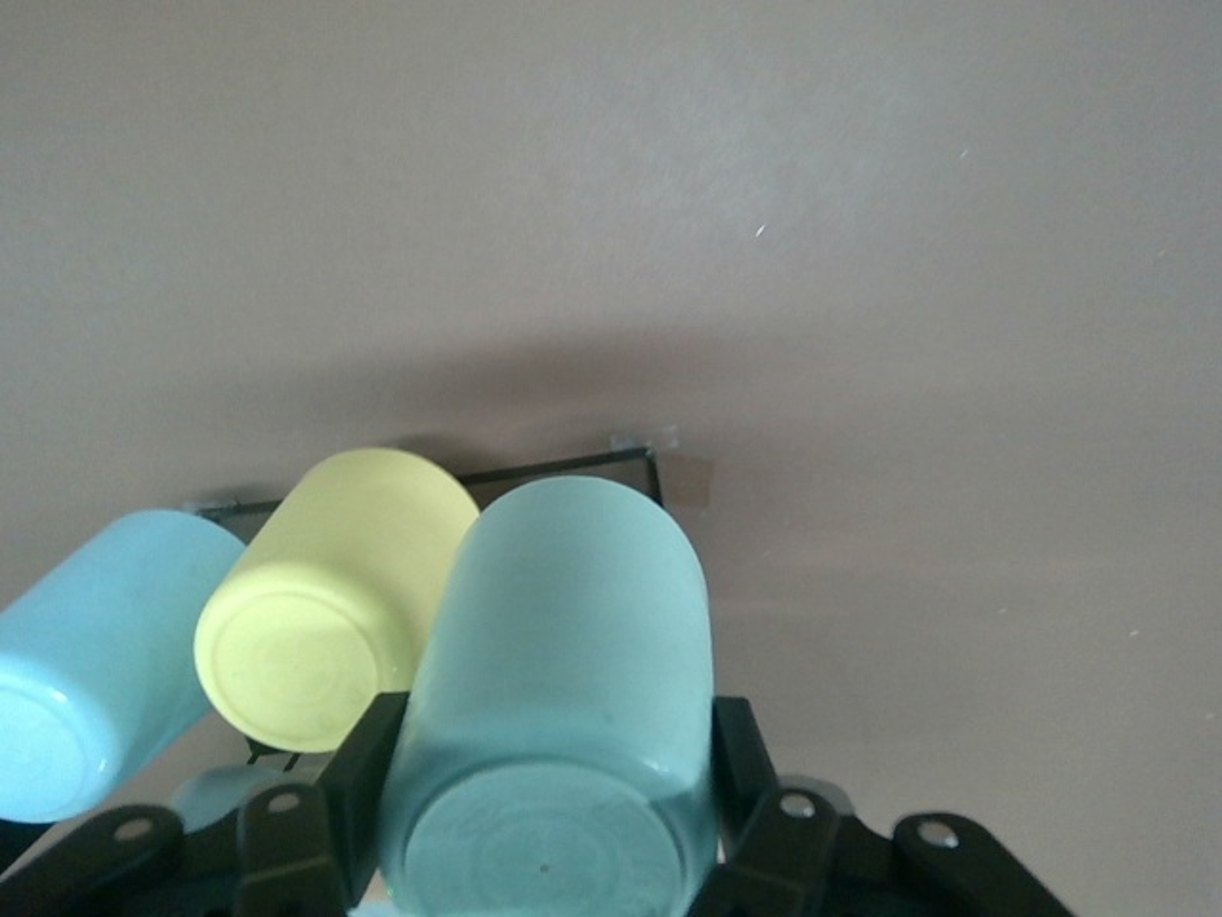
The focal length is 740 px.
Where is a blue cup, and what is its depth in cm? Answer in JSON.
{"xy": [100, 686], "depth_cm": 21.0}
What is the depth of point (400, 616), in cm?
20.0
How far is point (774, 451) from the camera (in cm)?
34.4
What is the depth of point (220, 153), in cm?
31.2
